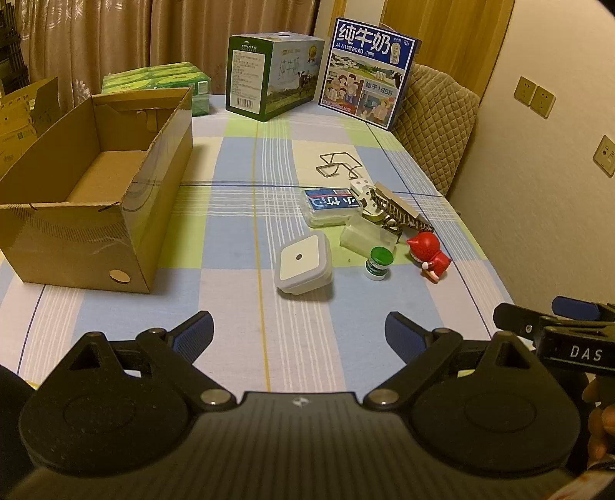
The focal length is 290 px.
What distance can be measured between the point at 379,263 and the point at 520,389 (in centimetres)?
29.6

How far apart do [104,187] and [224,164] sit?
0.223 m

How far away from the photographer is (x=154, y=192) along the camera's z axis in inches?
11.62

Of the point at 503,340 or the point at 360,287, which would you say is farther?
the point at 360,287

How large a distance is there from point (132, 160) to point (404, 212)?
0.489 metres

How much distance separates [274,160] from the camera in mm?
525

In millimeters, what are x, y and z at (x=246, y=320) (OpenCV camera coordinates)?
(-57, 80, 295)

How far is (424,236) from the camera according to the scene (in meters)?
0.376

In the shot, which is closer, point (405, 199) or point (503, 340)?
point (503, 340)

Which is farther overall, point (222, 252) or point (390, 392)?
point (222, 252)

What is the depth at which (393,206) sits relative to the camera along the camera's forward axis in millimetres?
412

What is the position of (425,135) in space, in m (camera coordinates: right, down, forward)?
(0.425, -0.371, 0.866)

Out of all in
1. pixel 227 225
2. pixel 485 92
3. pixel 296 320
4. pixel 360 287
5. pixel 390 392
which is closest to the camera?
pixel 390 392

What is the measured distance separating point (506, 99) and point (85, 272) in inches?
48.09

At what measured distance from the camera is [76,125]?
1.168ft

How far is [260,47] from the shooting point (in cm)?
51.6

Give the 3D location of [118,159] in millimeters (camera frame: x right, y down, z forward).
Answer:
(-350, -165, 457)

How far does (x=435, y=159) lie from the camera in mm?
931

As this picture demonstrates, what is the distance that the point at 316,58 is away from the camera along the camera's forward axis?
0.690m

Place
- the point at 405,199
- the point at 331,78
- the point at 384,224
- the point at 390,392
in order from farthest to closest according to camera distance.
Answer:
1. the point at 331,78
2. the point at 405,199
3. the point at 384,224
4. the point at 390,392

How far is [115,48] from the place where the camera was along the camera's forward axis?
1065 mm

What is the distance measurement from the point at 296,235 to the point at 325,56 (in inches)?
26.92

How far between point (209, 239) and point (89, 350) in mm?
303
